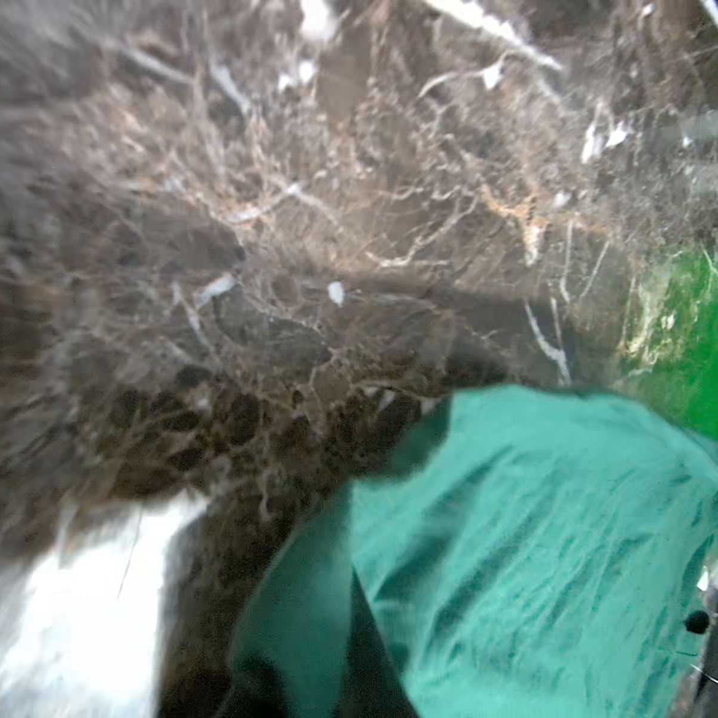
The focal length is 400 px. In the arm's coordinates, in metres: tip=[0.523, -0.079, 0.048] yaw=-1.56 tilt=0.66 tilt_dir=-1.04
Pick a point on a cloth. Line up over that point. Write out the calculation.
Cloth: pixel (485, 584)
Where the gripper would land: (259, 521)
Offset right in the picture ≈ 0.112 m
Offset up in the picture ≈ -0.065 m
Picture right, in the arm's axes = (cos(yaw), sin(yaw)) = (cos(-1.56), sin(-1.56)) = (0.011, -1.000)
Picture up, in the arm's axes = (-sin(yaw), cos(yaw)) = (1.000, 0.011)
Move = offset right × picture right + offset up × picture up = 0.112 × (0.011, -1.000) + (-0.065) × (1.000, 0.011) = (-0.064, -0.113) m
Goal = tip + move = (0.523, -0.079) + (-0.064, -0.113) = (0.459, -0.192) m
Distance to move = √((-0.064)² + (-0.113)²) = 0.130 m
Already lined up (within 0.02 m)? 0.130 ≥ 0.02, so no
